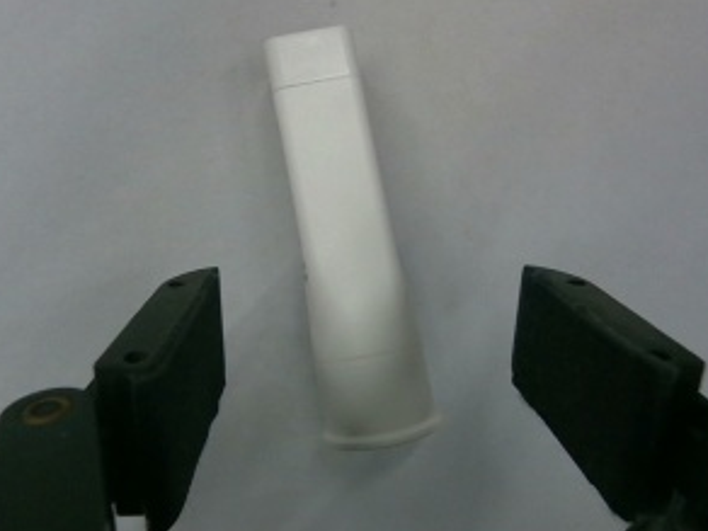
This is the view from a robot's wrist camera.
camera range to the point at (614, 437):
75 mm.
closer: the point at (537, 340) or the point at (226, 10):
The point at (537, 340).
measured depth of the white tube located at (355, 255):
110 mm.
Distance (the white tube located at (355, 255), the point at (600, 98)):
80 mm.
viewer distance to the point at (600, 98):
138 mm.
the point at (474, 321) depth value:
133 mm.
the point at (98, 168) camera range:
128 mm.
